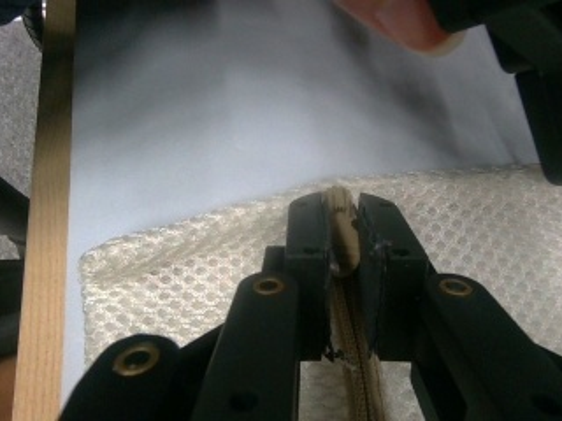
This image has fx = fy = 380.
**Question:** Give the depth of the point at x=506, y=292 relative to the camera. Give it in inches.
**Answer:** about 3.7 inches

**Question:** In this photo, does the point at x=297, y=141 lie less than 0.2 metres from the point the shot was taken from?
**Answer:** yes

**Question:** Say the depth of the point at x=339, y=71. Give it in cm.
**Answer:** about 13.4 centimetres

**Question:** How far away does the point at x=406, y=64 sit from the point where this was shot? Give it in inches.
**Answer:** about 4.9 inches

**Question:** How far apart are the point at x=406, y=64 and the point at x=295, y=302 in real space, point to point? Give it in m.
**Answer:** about 0.096 metres

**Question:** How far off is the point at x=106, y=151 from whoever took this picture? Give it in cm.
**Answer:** about 13.3 centimetres

